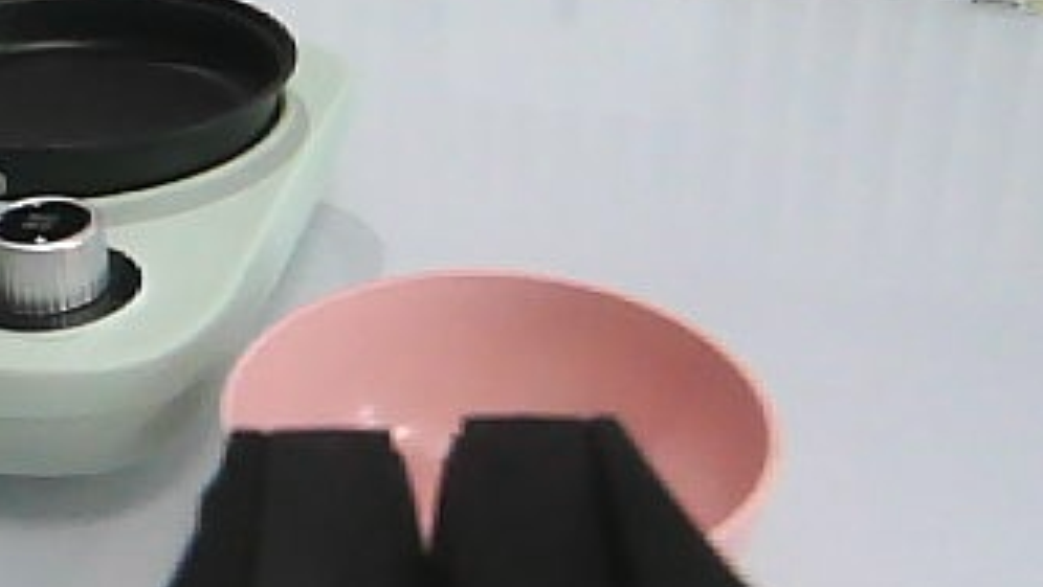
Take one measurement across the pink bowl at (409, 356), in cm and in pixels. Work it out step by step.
Real size ≈ 13.0 cm
Edge pixels: (231, 378), (770, 423)
Apparent size = √((770 - 231)² + (423 - 378)²) = 541 px
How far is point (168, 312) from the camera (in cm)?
40.8
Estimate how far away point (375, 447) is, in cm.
11.0
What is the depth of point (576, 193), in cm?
62.2
